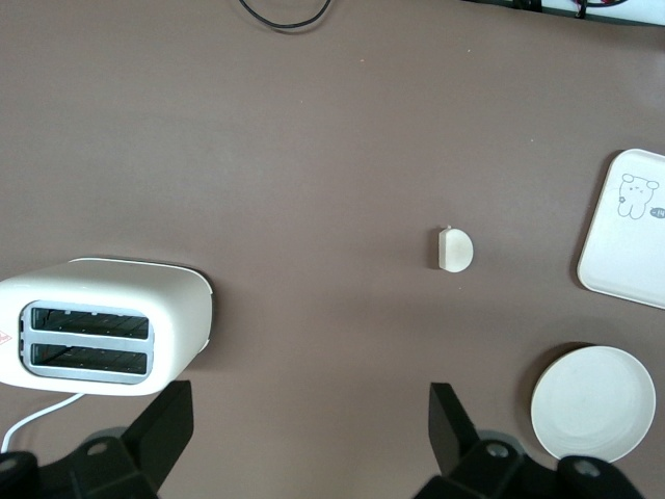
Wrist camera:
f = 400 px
[request] Please determine how far apart pixel (562, 379) and pixel (222, 166) are. In cm, please. A rough figure will do. Leave out the unit.
[reply] 62
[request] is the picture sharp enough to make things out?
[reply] yes, it's mostly sharp and evenly lit, though the white items look quite bright.
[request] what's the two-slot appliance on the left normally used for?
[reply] toasting bread
[request] How far is the point at (454, 250) from where the picture was taken? In cm, please. A rough figure will do. Leave out the unit.
[reply] 57
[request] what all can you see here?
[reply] there's a white toaster, a round white plate, a white tray with a bear drawing, a small white rounded object, some cables and black gripper parts on a brownish-grey surface.
[request] Estimate the real-world distance between the point at (454, 250) and pixel (271, 157). In cm, please. A rough figure will do. Leave out the unit.
[reply] 30
